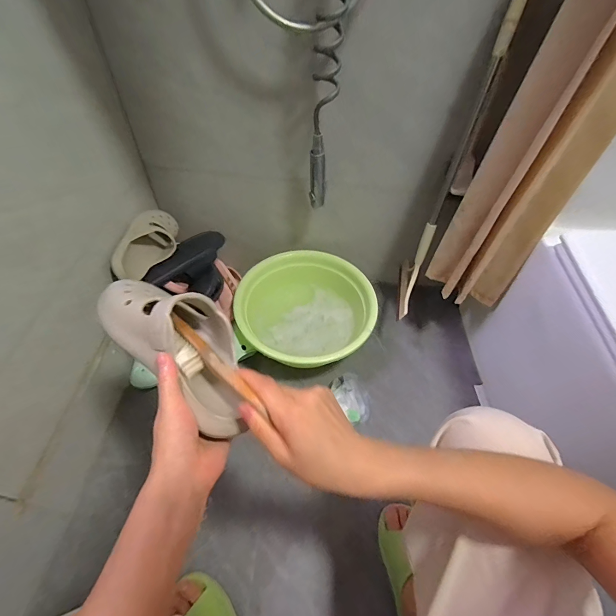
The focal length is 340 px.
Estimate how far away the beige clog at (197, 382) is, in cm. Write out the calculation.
Opposite edges: (109, 284), (245, 428)
Actual size ≈ 22.5 cm
Apparent size = √((245 - 109)² + (428 - 284)²) = 198 px
Depth = focal length × actual size / apparent size = 340 × 22.5 / 198 = 38.6 cm
